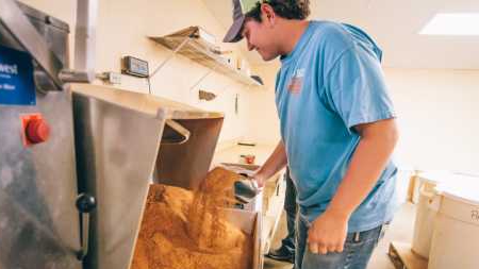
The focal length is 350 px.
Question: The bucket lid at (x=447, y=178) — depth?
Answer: Roughly 2.432 meters from the viewpoint.

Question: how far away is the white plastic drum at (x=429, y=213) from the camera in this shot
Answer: Approximately 2.326 meters.

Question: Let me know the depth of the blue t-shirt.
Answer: That's 0.975 meters.

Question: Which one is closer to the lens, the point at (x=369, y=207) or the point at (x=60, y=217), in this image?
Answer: the point at (x=60, y=217)

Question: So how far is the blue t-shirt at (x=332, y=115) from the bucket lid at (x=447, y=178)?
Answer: About 1.901 meters.

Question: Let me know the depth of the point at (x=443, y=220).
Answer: 1.941 meters or so.

